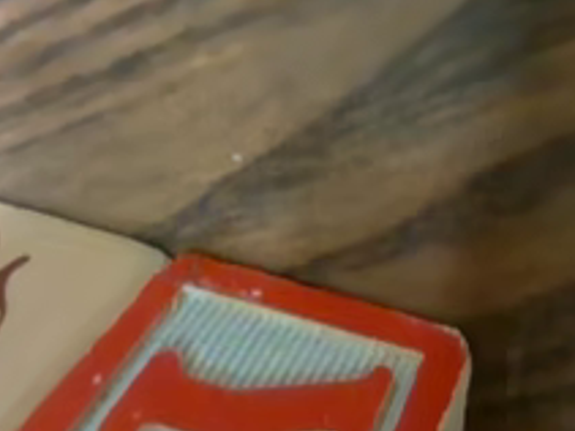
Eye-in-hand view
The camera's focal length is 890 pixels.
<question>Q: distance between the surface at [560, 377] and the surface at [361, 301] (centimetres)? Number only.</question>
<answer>1.9</answer>
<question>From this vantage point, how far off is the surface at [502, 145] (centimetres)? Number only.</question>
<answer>6.5</answer>
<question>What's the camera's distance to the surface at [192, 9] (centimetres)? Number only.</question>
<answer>7.1</answer>
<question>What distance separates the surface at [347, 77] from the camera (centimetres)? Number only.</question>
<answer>6.8</answer>
